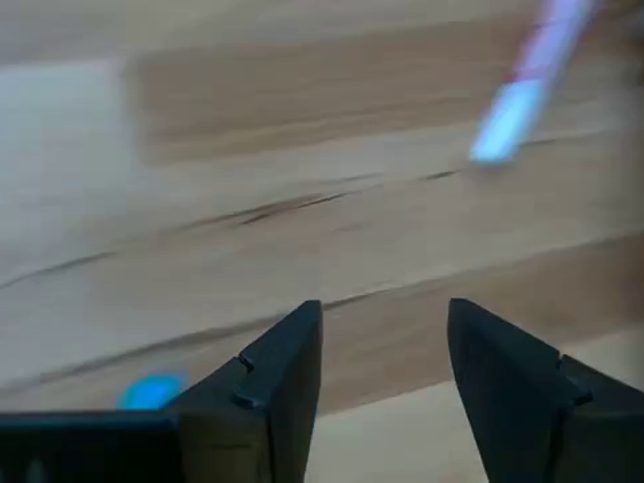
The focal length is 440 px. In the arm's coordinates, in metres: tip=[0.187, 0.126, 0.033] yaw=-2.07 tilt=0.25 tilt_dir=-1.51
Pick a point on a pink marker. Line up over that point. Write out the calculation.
Pink marker: pixel (521, 95)
Spot straight below the gripper: (349, 262)
Error right in the picture ≈ 0.065 m
Error up in the picture ≈ 0.060 m
Picture right, in the arm's axes = (cos(yaw), sin(yaw)) = (cos(-2.07), sin(-2.07)) = (-0.479, -0.878)
Picture up, in the arm's axes = (-sin(yaw), cos(yaw)) = (0.878, -0.479)
Move = error right × picture right + error up × picture up = 0.065 × (-0.479, -0.878) + 0.060 × (0.878, -0.479) = (0.022, -0.086) m
Target = tip + move = (0.187, 0.126) + (0.022, -0.086) = (0.209, 0.040) m
Distance to move = √(0.022² + (-0.086)²) = 0.089 m
Already lined up (within 0.02 m)? 0.089 ≥ 0.02, so no
